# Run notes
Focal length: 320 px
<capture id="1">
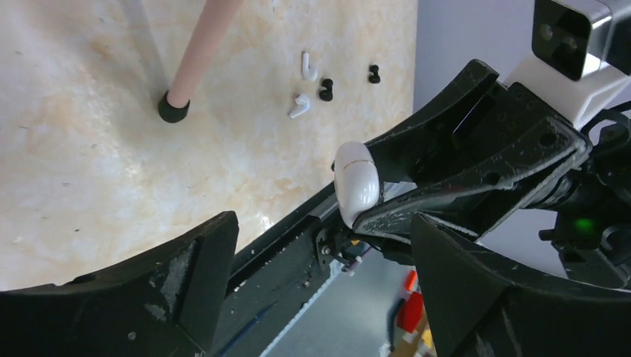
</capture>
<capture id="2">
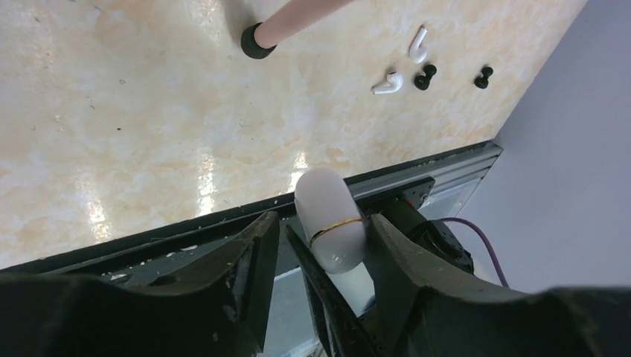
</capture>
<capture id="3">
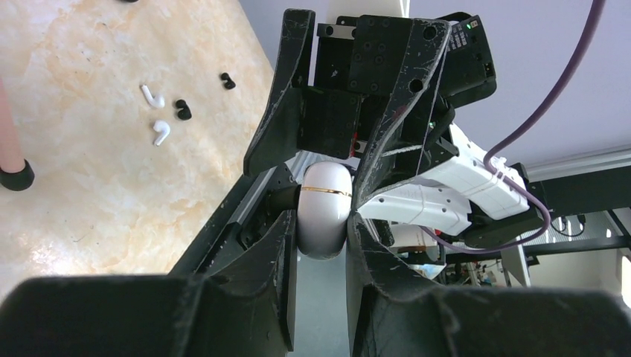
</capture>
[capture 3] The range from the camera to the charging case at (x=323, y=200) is 130 mm.
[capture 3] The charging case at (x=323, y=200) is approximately 21 mm in width.
